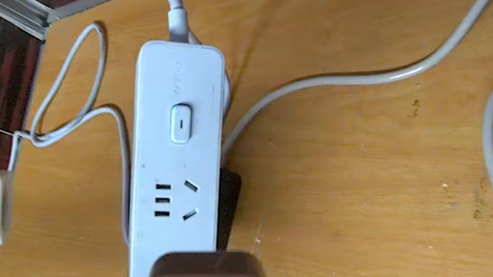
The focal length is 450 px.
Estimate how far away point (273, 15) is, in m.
0.443
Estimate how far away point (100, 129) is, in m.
0.576
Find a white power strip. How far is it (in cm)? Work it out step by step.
Position in the image: (181, 72)
Edge pixels: (131, 171), (218, 175)
Apparent span = √((218 − 131)² + (175 − 171)²) = 87 px
Physical span ≈ 4.4 cm
Depth = focal length × physical span ÷ apparent span = 450 × 4.4 ÷ 87 = 22.8 cm
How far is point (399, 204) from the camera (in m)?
0.321
